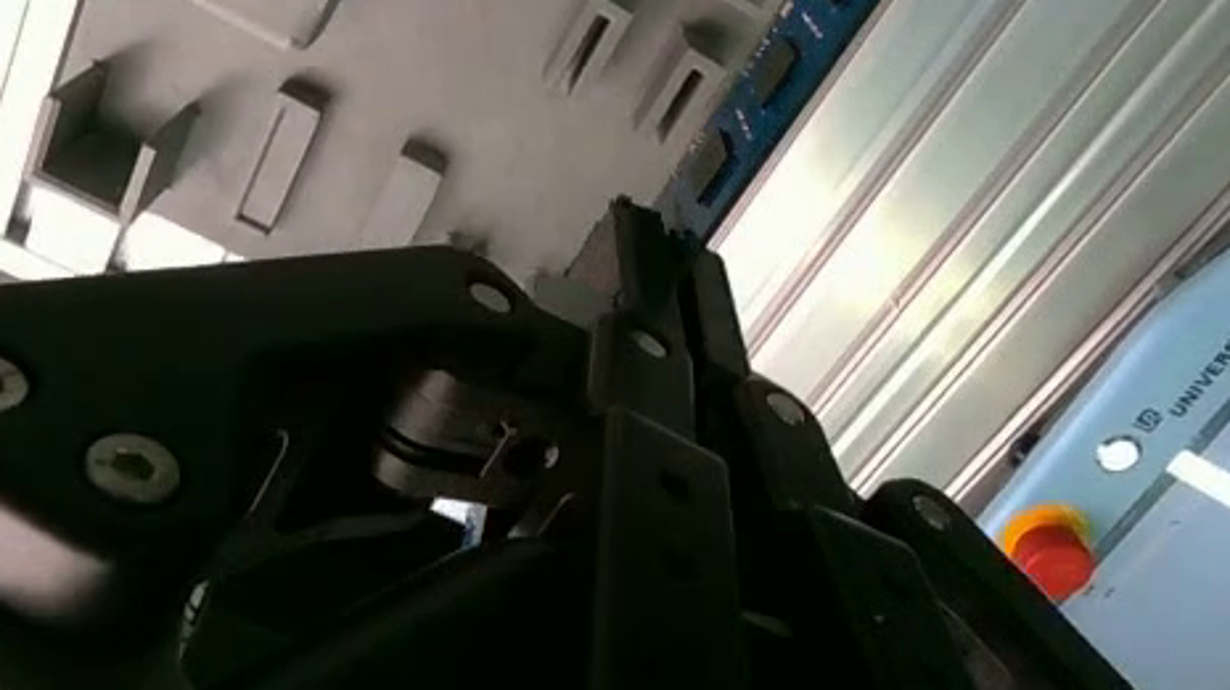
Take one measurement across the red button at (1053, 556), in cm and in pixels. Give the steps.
Real size ≈ 2.9 cm
Edges: (1028, 531), (1083, 585)
Size in pixels = √((1083 − 1028)² + (585 − 531)²) = 77 px
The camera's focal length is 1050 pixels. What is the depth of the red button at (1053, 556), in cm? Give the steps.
Distance = focal length × real size ÷ size in pixels = 1050 × 2.9 ÷ 77 = 39.5 cm
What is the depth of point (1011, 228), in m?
0.398
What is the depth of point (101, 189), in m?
0.359
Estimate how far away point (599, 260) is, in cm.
15.1
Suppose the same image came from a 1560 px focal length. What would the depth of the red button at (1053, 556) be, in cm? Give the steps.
Distance = focal length × real size ÷ size in pixels = 1560 × 2.9 ÷ 77 = 58.8 cm
